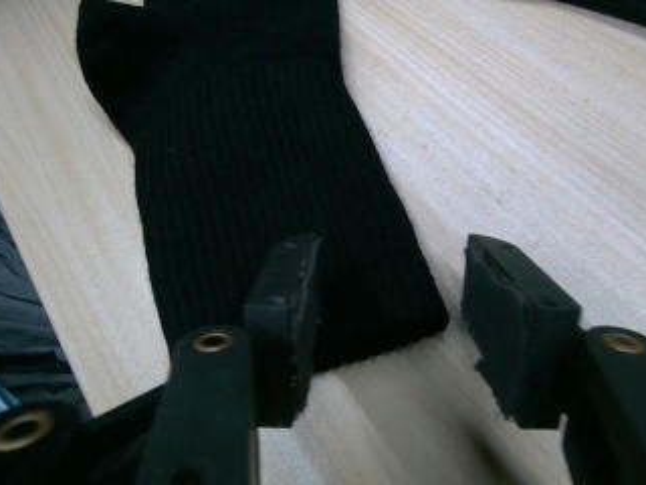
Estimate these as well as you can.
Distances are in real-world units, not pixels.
**Question:** How much is the distance from point <471, 93> to point <297, 164>? No need to be exact.
**Answer:** approx. 2 in

**Question:** Say the depth of point <471, 93>. No need to be exact.
**Answer:** approx. 5 in

**Question:** how about point <461, 172>, is it farther than 6 in from the camera
**Answer:** no

**Question:** depth from camera for point <632, 126>
No need to be exact.
**Answer:** approx. 5 in

